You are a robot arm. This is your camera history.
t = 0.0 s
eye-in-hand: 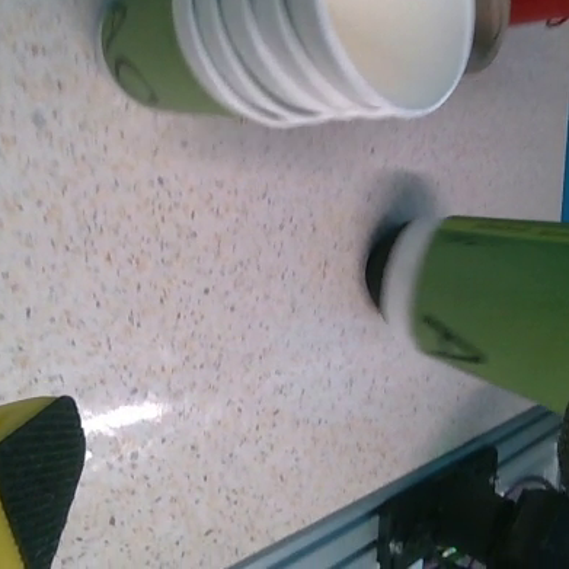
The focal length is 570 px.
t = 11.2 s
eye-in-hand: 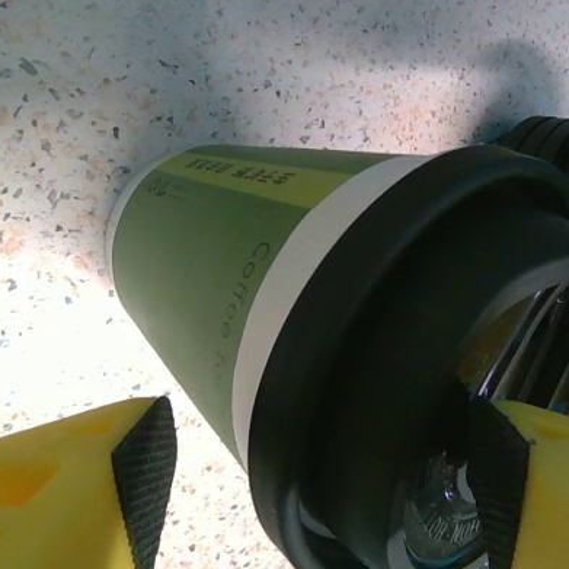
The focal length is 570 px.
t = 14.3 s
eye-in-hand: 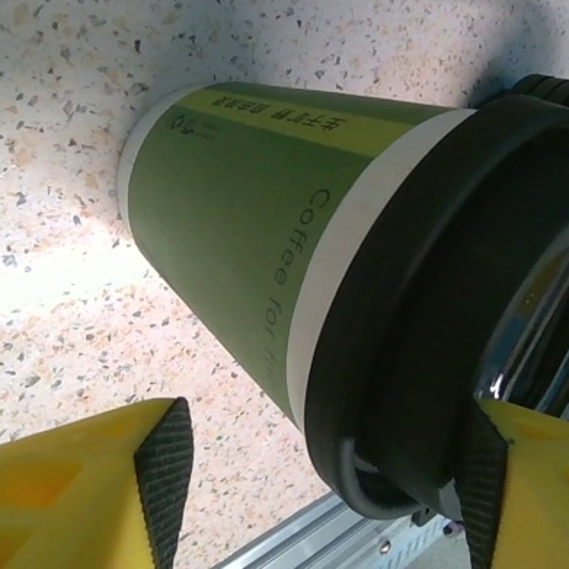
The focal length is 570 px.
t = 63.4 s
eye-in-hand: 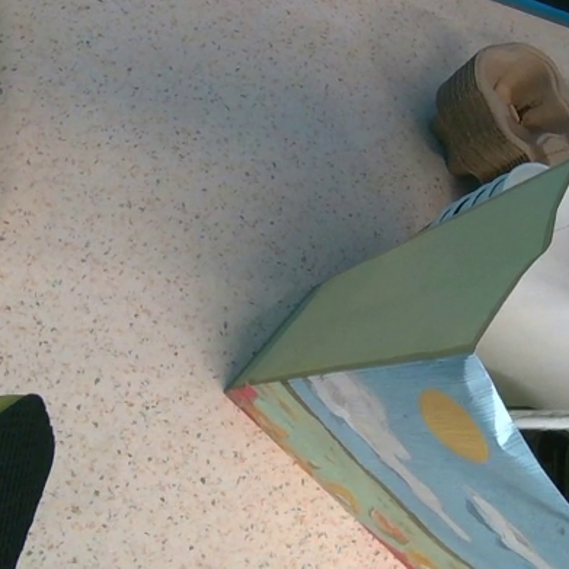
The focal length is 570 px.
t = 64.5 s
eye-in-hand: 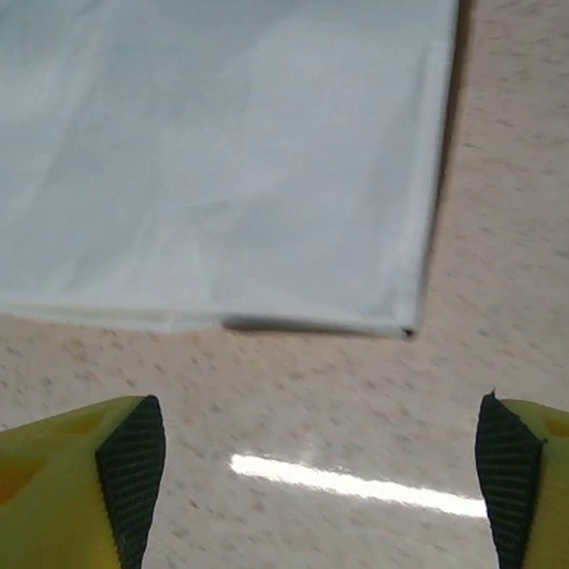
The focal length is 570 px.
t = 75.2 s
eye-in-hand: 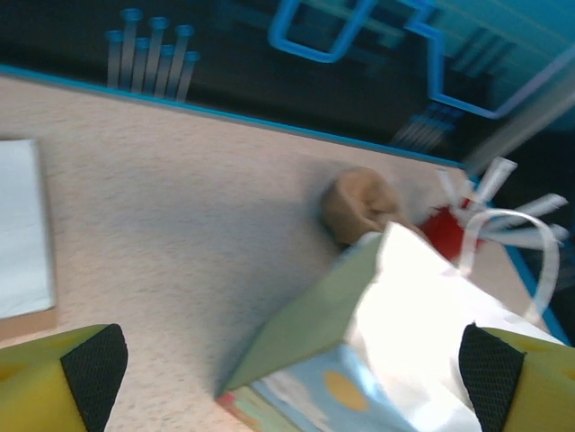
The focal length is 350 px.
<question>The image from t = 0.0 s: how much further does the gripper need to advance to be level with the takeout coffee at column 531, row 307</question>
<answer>Approximately 10.9 centimetres</answer>
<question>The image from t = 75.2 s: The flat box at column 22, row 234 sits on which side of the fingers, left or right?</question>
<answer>Left</answer>
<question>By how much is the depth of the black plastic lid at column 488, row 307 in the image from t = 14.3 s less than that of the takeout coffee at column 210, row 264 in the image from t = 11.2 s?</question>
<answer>2.8 centimetres</answer>
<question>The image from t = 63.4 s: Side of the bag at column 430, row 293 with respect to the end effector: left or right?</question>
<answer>Right</answer>
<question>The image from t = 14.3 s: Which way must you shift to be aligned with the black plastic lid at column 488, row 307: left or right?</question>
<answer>Right</answer>
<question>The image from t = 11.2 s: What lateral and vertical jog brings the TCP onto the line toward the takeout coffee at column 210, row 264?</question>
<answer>2.2 centimetres left, then 1.5 centimetres up</answer>
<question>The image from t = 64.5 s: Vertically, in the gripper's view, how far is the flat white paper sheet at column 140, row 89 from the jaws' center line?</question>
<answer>3.3 centimetres up</answer>
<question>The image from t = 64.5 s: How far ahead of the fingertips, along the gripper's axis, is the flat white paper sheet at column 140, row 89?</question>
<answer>Approximately 8.8 centimetres</answer>
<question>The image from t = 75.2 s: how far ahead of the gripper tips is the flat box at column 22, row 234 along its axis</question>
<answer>Approximately 22.6 centimetres</answer>
